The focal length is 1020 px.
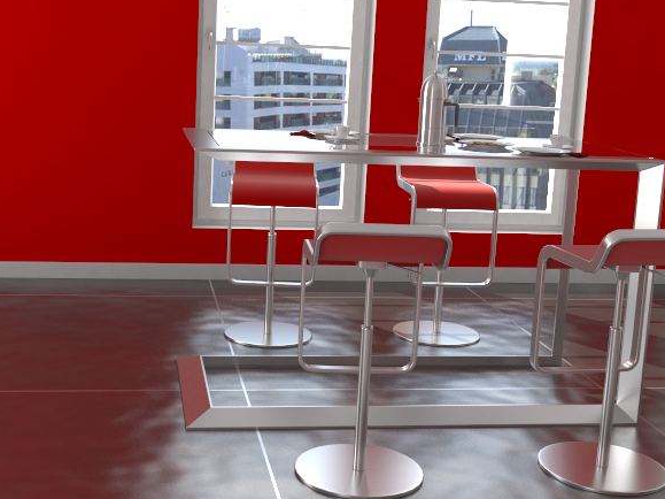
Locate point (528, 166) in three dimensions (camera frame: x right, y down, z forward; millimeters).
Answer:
(706, -301, 3715)

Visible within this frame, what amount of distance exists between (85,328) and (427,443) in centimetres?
190

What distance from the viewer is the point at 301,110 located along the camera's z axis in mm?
5907

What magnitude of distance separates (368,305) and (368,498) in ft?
1.93

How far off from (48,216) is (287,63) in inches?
63.6

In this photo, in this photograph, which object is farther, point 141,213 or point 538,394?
point 141,213

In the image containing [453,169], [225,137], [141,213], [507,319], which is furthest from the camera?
[141,213]

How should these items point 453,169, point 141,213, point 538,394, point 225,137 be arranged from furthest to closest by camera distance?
point 141,213, point 453,169, point 538,394, point 225,137

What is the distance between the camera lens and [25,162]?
5545 mm

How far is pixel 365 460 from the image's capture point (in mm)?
3410

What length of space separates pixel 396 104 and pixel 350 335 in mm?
1610

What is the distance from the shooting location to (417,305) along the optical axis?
3.41 metres

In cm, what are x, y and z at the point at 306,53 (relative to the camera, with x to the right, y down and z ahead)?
(-15, -113, 585)

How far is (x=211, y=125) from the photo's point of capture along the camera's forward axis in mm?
5811

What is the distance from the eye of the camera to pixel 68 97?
18.1 ft

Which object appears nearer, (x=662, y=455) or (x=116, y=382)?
(x=662, y=455)

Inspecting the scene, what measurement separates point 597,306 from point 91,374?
2.95 meters

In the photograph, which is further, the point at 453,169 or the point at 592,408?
the point at 453,169

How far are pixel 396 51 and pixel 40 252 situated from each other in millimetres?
2322

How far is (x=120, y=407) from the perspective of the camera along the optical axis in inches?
149

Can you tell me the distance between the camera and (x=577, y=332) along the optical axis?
5183 mm

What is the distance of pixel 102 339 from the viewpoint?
4595mm

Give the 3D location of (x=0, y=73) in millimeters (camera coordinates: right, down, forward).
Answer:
(-1808, -960, 5424)
